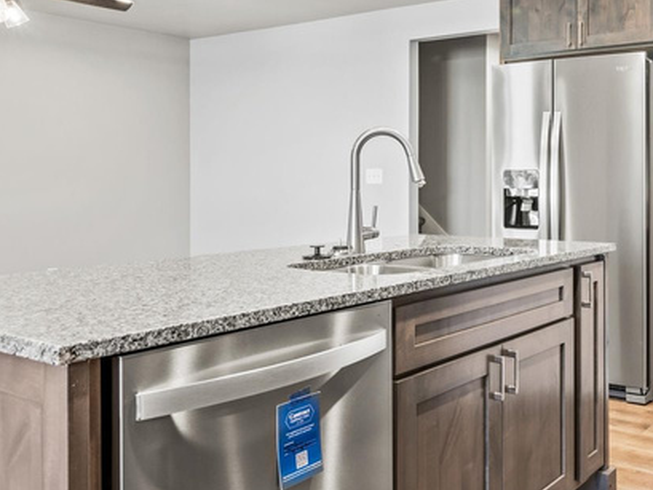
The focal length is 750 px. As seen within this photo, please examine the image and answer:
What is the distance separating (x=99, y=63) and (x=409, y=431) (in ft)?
19.4

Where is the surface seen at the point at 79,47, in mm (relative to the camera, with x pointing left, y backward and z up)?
(1935, -6807, 1657)

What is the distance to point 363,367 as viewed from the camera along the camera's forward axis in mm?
1618

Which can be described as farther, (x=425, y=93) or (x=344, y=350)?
(x=425, y=93)

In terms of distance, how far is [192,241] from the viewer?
7.68 metres

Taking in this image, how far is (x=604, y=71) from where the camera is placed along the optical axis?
3.65 metres

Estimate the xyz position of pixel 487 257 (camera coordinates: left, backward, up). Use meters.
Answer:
(-0.52, -2.37, -0.04)

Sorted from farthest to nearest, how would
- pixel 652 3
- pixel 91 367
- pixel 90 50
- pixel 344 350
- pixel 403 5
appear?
pixel 90 50
pixel 403 5
pixel 652 3
pixel 344 350
pixel 91 367

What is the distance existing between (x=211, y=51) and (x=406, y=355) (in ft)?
19.8

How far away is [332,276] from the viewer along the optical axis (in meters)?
1.84

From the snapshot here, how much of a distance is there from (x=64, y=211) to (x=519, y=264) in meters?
5.50

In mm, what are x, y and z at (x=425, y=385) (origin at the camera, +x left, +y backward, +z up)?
(-243, -1784, -329)

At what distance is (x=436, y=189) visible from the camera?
20.2ft

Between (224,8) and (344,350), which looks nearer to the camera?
(344,350)

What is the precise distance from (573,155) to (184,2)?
342 cm

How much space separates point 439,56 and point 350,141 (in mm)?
1058

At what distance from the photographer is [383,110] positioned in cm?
587

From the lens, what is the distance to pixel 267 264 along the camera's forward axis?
216cm

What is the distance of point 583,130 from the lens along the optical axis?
12.4 feet

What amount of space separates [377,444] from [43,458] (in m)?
0.64

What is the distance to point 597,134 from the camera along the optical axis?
12.2 feet

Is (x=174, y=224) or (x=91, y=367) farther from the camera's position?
(x=174, y=224)

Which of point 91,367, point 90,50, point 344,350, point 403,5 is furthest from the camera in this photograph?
point 90,50
